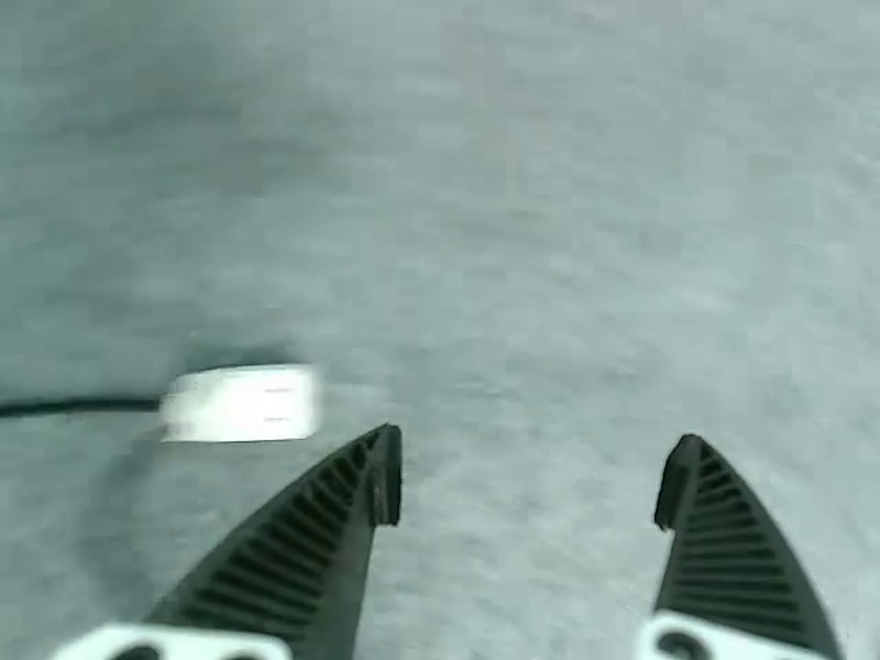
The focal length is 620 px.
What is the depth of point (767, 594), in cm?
8.3
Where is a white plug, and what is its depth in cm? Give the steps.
Position in the image: (257, 402)
Endpoints: (161, 406), (318, 401)
Size in the image = √((318 − 161)² + (406 − 401)²) = 157 px
Actual size ≈ 6.8 cm
Depth = focal length × actual size / size in the image = 620 × 6.8 / 157 = 26.9 cm
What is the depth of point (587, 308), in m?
0.27
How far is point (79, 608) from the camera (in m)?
0.27
